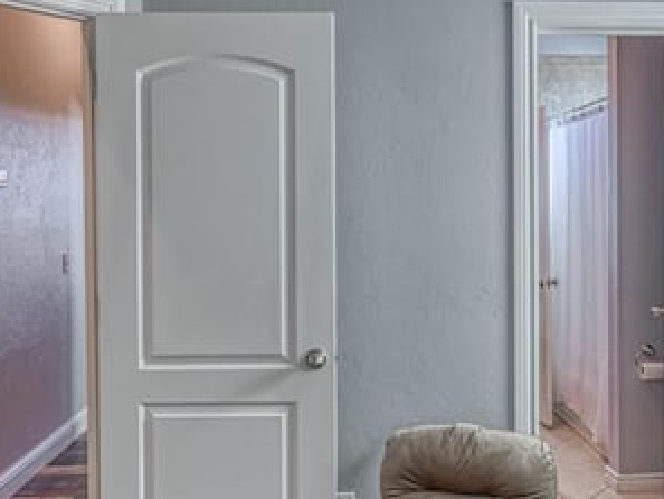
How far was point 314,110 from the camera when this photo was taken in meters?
2.80

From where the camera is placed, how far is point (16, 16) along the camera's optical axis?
4.36 metres

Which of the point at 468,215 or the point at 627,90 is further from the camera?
the point at 627,90

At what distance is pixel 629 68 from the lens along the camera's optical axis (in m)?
4.05

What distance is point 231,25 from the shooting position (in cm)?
278

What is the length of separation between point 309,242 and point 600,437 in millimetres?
2722

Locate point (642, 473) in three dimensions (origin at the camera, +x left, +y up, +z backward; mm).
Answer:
(-1552, -1109, -4243)

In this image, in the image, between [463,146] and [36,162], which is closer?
[463,146]

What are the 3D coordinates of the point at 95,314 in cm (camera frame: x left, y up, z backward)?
(79, -21, -288)

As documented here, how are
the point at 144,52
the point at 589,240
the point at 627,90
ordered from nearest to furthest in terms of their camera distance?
the point at 144,52, the point at 627,90, the point at 589,240

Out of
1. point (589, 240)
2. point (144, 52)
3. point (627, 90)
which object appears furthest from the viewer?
point (589, 240)

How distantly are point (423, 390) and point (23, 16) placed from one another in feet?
9.60

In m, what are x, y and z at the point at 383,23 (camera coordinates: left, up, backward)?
(-0.19, 0.83, -3.04)

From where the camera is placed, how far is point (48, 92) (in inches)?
191

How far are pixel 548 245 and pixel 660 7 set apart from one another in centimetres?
292

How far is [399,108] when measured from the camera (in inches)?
121

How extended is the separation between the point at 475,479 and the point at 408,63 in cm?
146

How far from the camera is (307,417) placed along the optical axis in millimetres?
2872

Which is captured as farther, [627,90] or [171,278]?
[627,90]

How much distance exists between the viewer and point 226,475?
114 inches

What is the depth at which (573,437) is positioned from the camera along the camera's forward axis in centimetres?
523

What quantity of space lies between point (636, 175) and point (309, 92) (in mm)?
2047

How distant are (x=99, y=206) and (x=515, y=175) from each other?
1.48 meters
